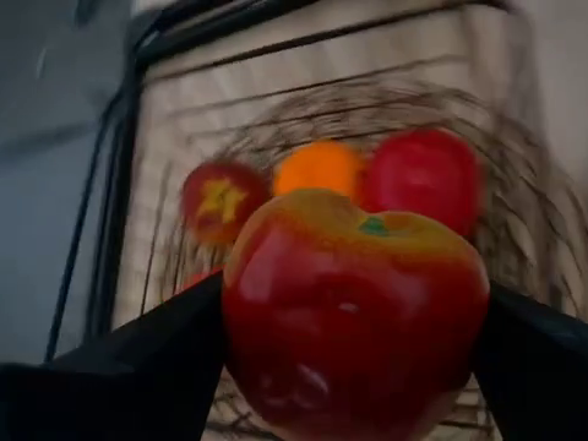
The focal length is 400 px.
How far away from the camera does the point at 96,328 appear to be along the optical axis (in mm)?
409

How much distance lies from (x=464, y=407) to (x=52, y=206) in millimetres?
2065

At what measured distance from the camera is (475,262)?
87mm

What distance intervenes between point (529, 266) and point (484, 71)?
0.17m

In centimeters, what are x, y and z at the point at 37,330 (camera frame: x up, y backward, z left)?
(-45.3, -167.3, 105.8)

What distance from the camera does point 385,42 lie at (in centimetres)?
38.4

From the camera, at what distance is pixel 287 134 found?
0.39 meters

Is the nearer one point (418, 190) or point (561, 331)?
point (561, 331)

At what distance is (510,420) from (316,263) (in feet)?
0.17

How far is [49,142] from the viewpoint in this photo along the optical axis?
2.08 m

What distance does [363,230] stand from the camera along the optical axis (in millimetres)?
88

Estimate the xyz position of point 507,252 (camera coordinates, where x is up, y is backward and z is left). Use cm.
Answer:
(-2.3, -27.3, -15.2)

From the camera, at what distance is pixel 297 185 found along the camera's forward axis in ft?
0.94

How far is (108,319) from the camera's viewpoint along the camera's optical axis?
1.361 feet

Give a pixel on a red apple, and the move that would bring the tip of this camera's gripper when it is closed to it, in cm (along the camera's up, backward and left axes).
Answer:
[355, 311], offset (0.2, 3.1, 0.4)

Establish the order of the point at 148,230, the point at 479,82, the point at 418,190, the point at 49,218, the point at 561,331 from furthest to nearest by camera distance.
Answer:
the point at 49,218
the point at 148,230
the point at 479,82
the point at 418,190
the point at 561,331

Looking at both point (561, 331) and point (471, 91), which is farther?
point (471, 91)

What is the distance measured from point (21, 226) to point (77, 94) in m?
0.73
